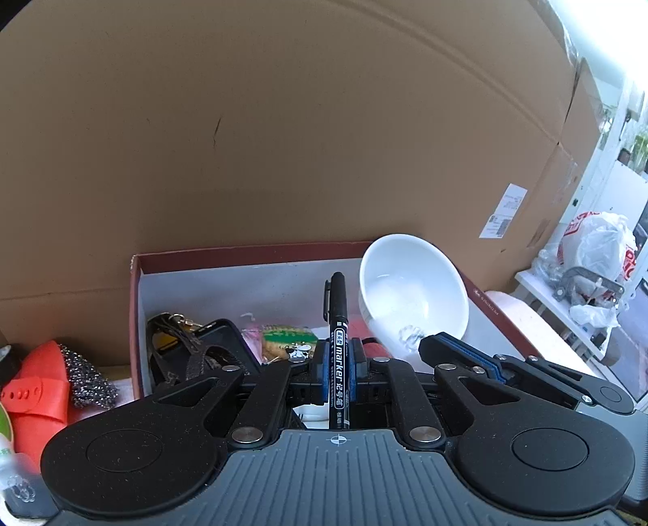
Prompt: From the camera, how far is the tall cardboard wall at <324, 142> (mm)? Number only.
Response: 196

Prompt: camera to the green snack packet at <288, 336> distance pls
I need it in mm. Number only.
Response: 235

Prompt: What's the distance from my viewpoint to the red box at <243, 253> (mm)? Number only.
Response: 219

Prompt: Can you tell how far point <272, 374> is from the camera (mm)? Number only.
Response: 91

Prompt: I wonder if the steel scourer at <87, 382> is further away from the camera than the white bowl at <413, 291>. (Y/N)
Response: N

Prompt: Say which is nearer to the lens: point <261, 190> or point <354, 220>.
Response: point <261, 190>

